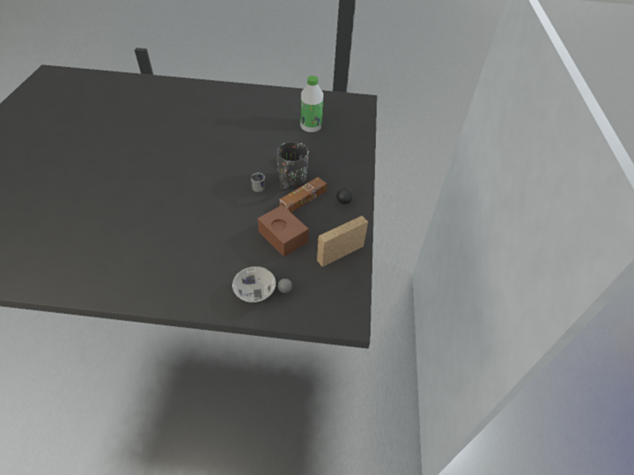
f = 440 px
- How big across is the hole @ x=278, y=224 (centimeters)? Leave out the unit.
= 3
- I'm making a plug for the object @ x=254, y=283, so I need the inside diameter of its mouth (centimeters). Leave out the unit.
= 8
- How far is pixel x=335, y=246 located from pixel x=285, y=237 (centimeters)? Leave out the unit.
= 11
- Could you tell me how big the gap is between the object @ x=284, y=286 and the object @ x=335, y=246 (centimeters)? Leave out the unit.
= 8
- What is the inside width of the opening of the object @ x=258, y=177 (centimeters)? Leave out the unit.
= 3
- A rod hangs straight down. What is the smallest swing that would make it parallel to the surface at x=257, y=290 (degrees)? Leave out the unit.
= 90
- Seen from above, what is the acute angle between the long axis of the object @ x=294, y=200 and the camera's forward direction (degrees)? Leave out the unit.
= 45
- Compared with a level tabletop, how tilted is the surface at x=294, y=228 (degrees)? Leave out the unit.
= 0
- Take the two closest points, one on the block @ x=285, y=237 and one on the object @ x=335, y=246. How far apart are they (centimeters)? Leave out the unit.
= 5
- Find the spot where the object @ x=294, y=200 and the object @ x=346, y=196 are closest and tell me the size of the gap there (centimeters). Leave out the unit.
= 4
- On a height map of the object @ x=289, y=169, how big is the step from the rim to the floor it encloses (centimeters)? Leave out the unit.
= 9
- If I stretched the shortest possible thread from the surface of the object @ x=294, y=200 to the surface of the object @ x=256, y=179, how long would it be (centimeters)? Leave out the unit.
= 7
